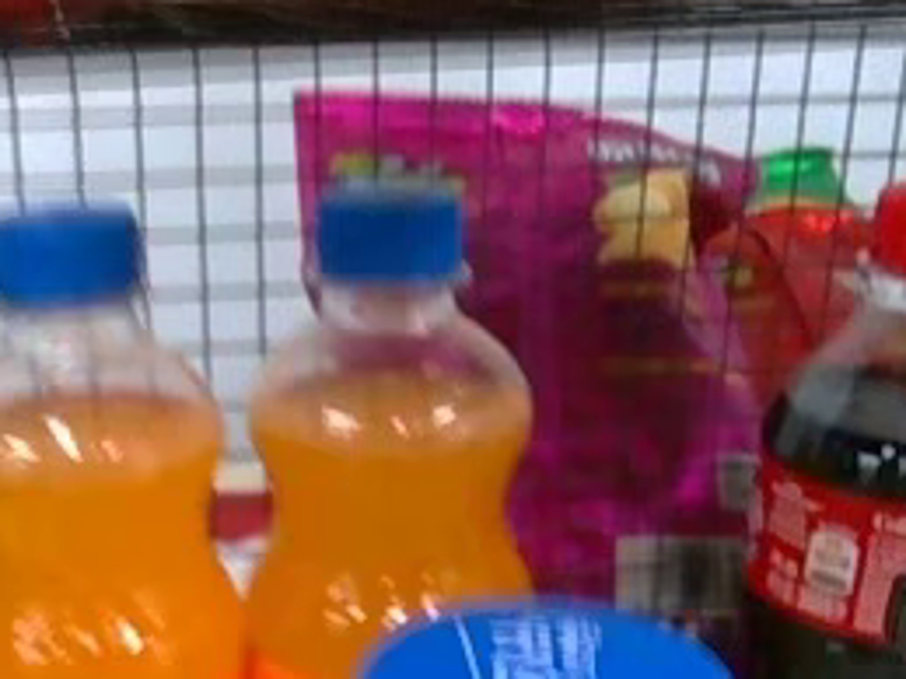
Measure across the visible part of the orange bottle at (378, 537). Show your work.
True span ≈ 5.2 cm
Edge pixels: (272, 535), (513, 540)
Span in the image = √((513 - 272)² + (540 - 535)²) = 241 px
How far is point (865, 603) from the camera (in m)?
0.29
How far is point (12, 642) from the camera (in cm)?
27.4
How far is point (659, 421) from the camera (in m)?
0.36
